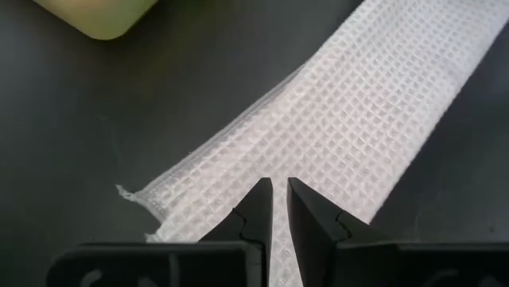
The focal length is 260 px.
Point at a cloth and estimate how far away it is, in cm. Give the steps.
Location: (335, 131)
Endpoints: (294, 76), (388, 194)
Apparent size = √((388 - 294)² + (194 - 76)²) = 151 px
Real size ≈ 10.1 cm
Depth = focal length · real size / apparent size = 260 · 10.1 / 151 = 17.4 cm
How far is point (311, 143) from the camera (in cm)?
17.0
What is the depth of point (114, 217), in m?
0.15
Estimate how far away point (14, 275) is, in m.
0.14
